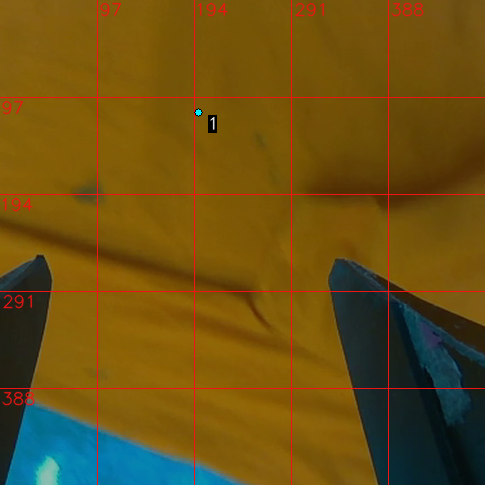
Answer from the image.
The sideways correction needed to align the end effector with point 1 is 4 mm right.
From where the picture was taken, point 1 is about 268 mm away.
